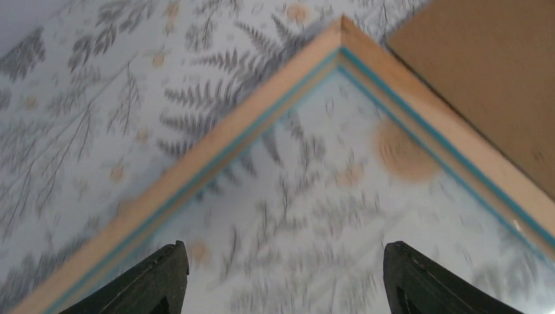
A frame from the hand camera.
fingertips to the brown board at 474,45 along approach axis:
12.5 centimetres
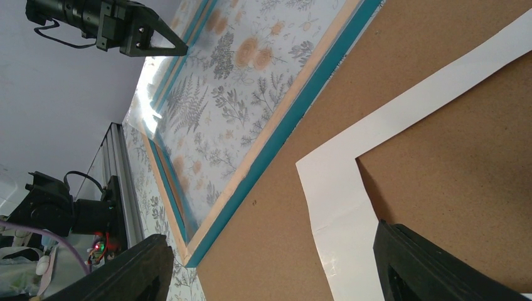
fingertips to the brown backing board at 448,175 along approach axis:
6.4 centimetres
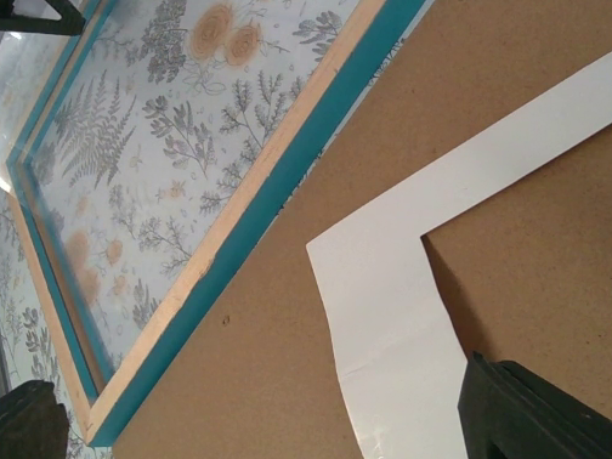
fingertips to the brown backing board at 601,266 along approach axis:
6.7 centimetres
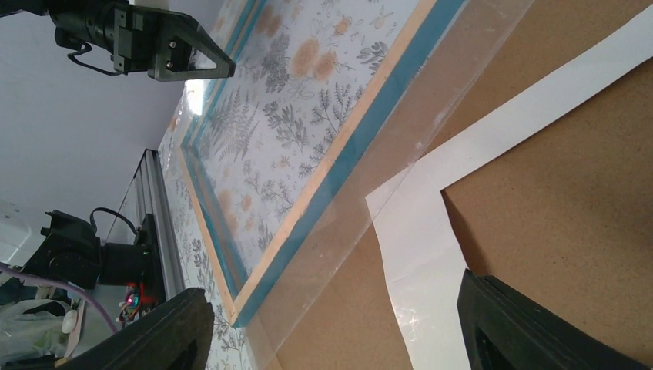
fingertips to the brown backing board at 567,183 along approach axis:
6.3 centimetres
